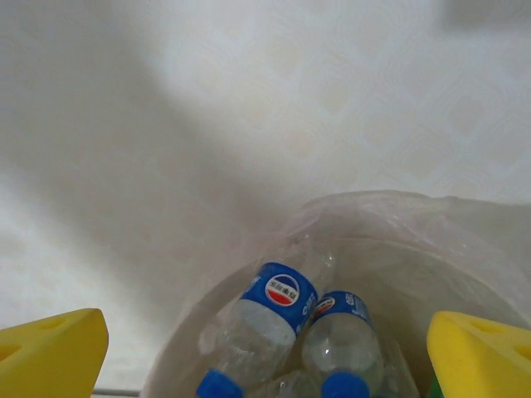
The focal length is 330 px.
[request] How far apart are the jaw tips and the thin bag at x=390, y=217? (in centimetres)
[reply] 23.0 centimetres
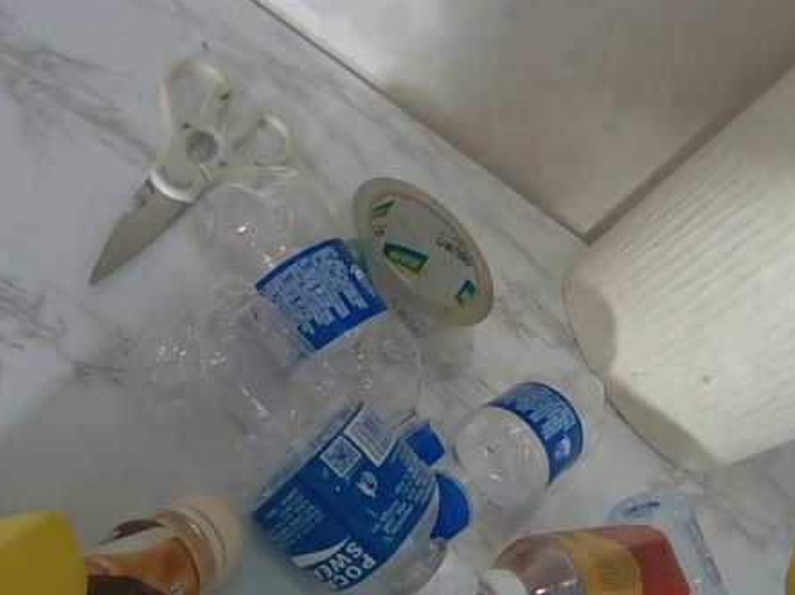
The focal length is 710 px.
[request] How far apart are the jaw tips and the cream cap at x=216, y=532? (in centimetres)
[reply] 16.8 centimetres
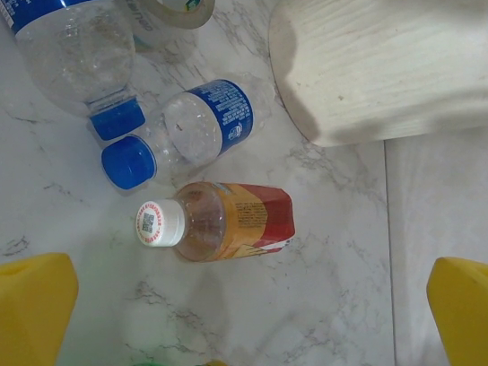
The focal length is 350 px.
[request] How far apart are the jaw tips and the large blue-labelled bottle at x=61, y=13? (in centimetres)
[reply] 16.0 centimetres
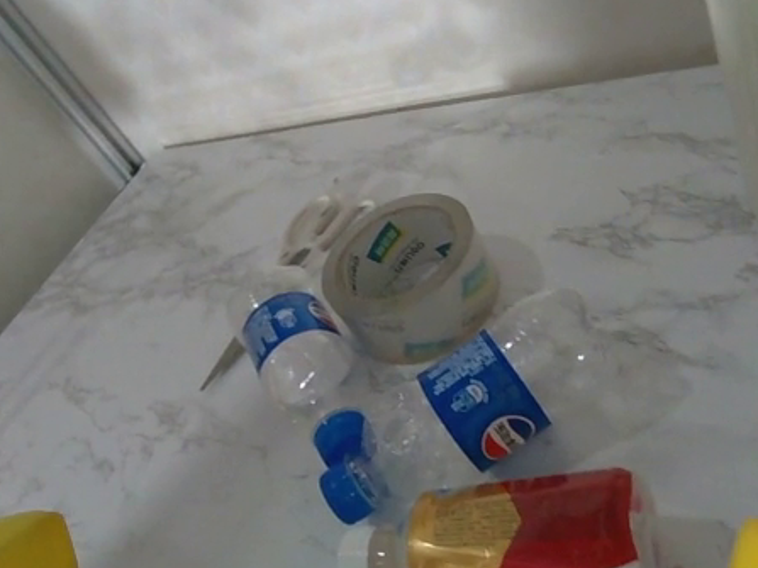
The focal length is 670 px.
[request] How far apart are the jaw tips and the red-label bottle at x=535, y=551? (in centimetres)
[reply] 16.6 centimetres
